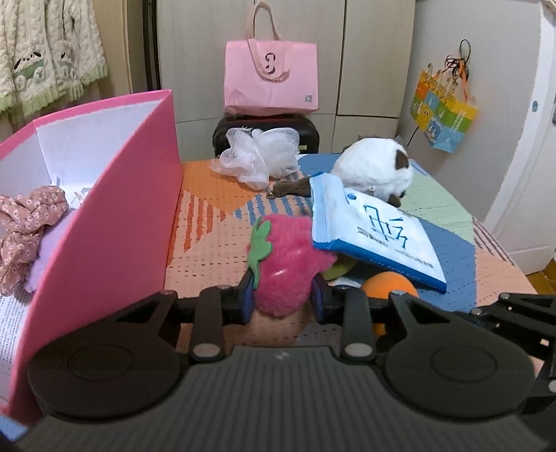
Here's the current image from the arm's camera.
the open pink box located at (x=115, y=223)–the blue-and-white wipes pack located at (x=368, y=229) distance (metres): 0.152
distance point (x=277, y=92) to the pink strawberry plush located at (x=285, y=264) (metres): 0.780
measured distance the white-and-brown plush located at (x=375, y=170) to point (x=63, y=231) (metres): 0.279
the pink strawberry plush located at (x=285, y=264) depth (metres): 0.136
depth gap the blue-and-white wipes pack located at (x=368, y=229) vs the open pink box located at (x=115, y=223) (metres): 0.067
